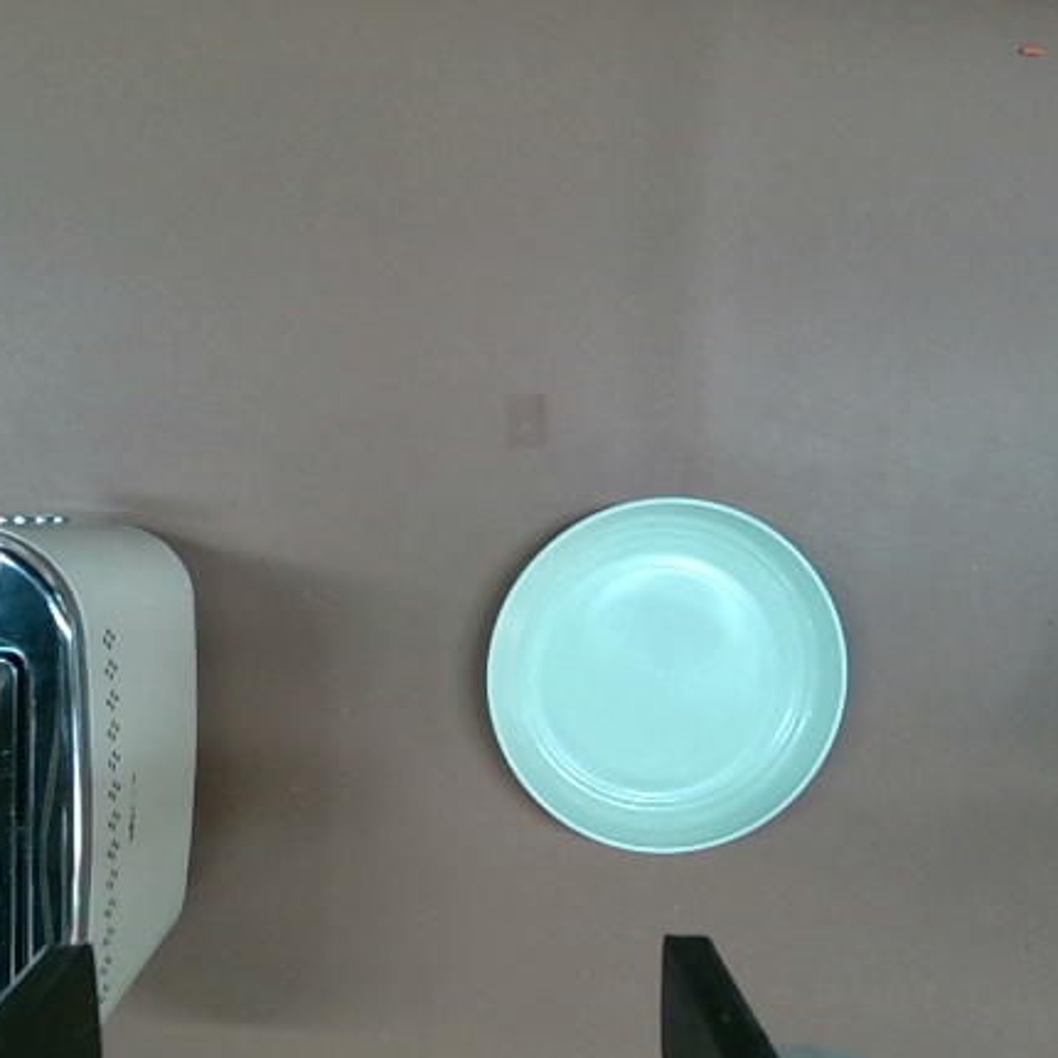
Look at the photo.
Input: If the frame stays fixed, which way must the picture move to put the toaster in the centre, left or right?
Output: right
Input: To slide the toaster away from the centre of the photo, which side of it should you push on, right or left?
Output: right
